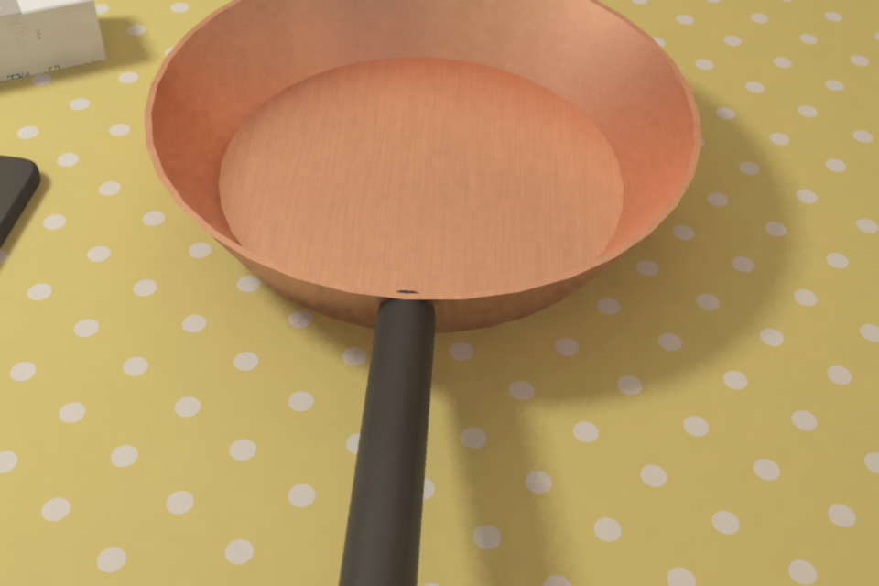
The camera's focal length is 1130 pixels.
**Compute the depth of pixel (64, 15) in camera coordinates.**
55.4 centimeters

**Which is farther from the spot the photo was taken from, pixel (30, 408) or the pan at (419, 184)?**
the pan at (419, 184)

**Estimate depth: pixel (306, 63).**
56.8 centimeters

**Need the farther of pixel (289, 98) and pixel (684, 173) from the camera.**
pixel (289, 98)

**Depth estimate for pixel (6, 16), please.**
54.2 centimeters

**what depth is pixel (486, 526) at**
39.6 centimeters

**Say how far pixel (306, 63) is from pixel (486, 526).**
27.5 centimeters

